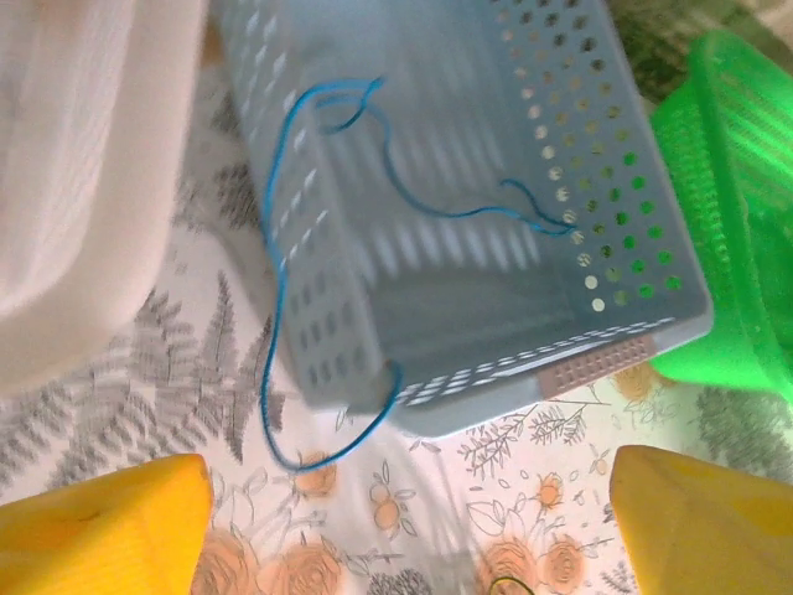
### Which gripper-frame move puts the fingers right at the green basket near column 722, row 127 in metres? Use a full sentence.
It's 0.187 m to the right, 0.040 m up and 0.228 m forward.

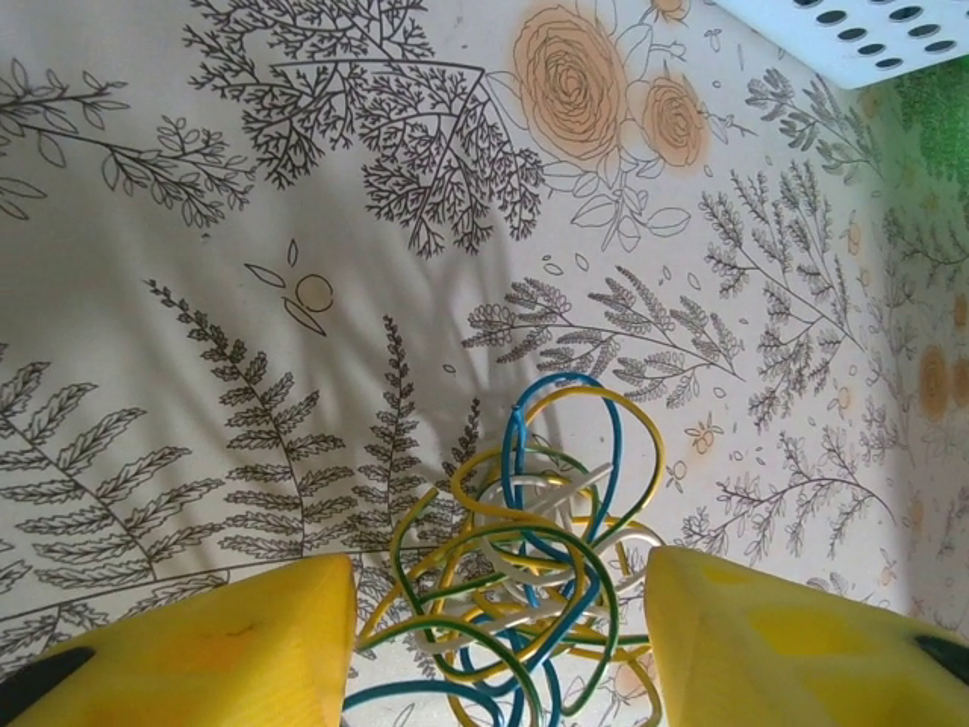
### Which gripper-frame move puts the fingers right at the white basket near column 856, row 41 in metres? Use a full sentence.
It's 0.124 m to the right, 0.084 m up and 0.160 m forward.

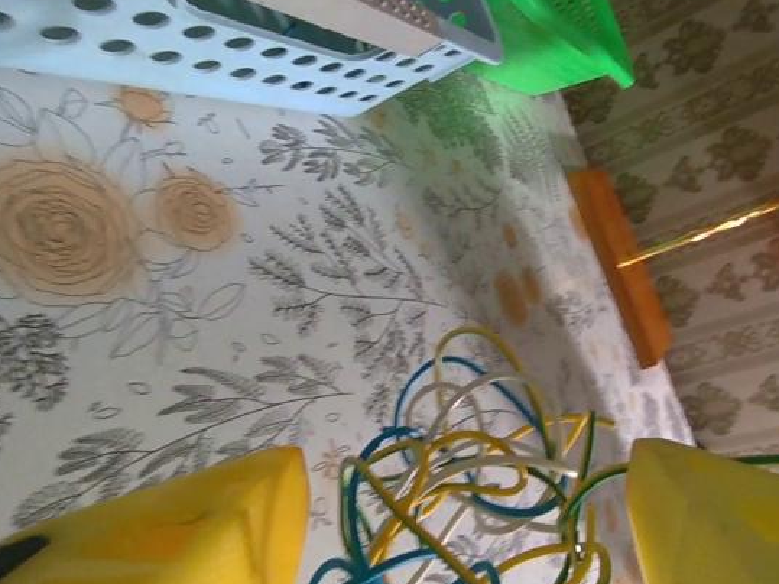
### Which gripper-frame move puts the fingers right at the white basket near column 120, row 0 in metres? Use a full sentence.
It's 0.083 m to the left, 0.071 m up and 0.078 m forward.

